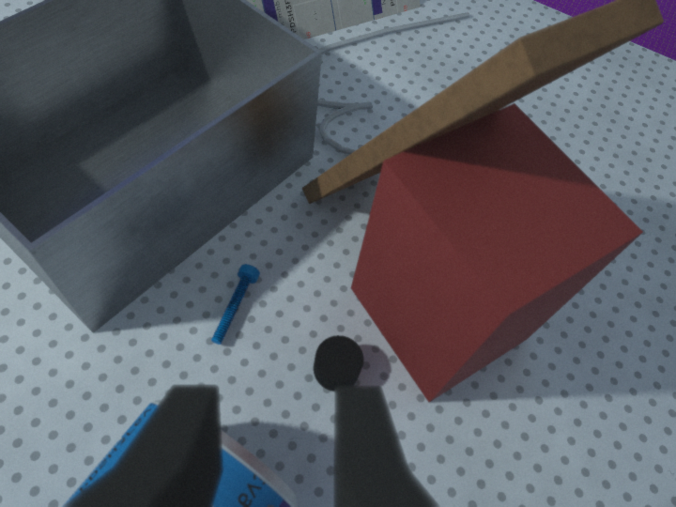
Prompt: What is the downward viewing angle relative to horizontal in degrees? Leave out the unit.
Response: 59

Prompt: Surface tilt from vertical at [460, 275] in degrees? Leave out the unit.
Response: 0

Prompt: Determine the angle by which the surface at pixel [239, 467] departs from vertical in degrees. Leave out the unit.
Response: 68

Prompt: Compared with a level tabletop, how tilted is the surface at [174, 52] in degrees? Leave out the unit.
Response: 90

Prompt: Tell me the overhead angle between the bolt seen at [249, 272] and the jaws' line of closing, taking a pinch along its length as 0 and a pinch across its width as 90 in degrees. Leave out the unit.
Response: 72

